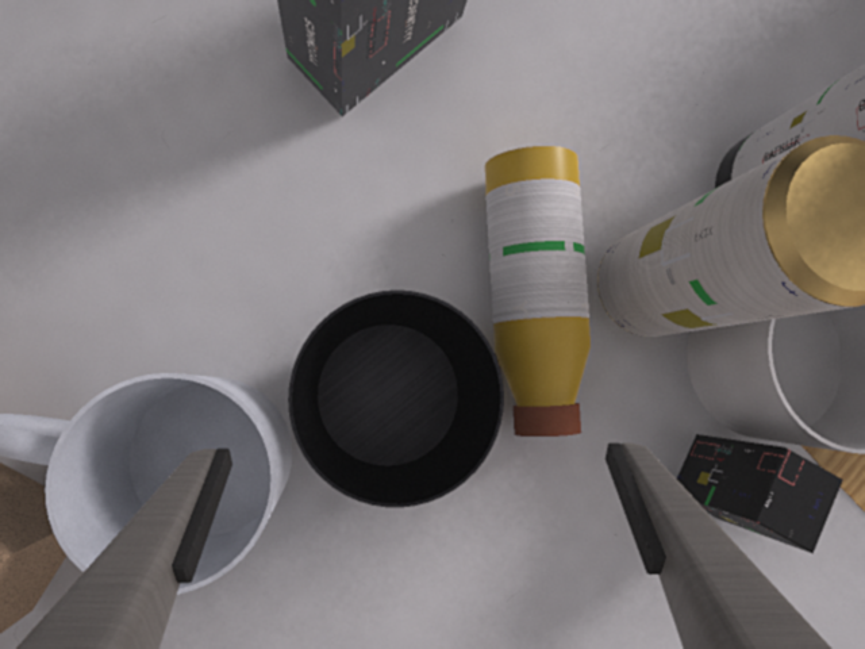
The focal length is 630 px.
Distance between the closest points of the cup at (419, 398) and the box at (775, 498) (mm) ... 107
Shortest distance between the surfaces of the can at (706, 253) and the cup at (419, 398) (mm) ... 73
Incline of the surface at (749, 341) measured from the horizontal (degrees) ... 90
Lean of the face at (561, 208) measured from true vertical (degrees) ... 74
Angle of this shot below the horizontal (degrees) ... 81
